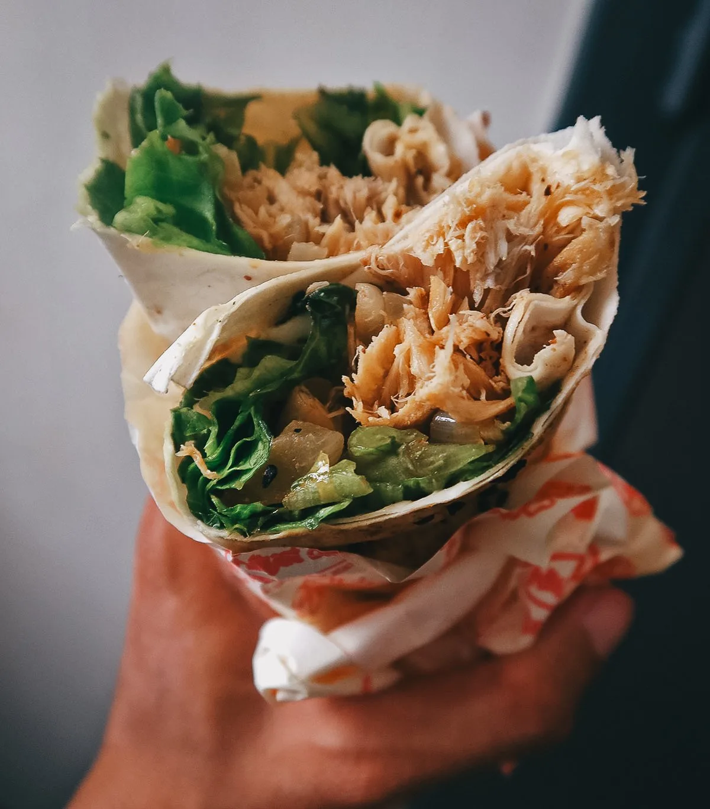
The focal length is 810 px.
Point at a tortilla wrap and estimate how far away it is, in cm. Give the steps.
Pixel: (412, 264)
Edge pixels: (149, 482), (639, 195)
Apparent size = √((639 − 149)² + (482 − 195)²) = 568 px
Physical size ≈ 8.6 cm
Depth = focal length × physical size / apparent size = 810 × 8.6 / 568 = 12.3 cm
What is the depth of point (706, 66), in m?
0.22
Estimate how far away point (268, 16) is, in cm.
21.4
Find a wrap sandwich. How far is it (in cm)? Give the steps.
Pixel: (391, 361)
Edge pixels: (161, 506), (638, 199)
Apparent size = √((638 − 161)² + (506 − 199)²) = 567 px
Physical size ≈ 8.7 cm
Depth = focal length × physical size / apparent size = 810 × 8.7 / 567 = 12.4 cm
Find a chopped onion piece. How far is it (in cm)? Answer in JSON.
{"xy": [453, 430], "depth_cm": 12.2}
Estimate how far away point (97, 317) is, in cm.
22.5
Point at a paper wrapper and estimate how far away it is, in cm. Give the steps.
Pixel: (456, 581)
Edge pixels: (255, 658), (647, 503)
Apparent size = √((647 − 255)² + (658 − 503)²) = 422 px
Physical size ≈ 8.6 cm
Depth = focal length × physical size / apparent size = 810 × 8.6 / 422 = 16.5 cm
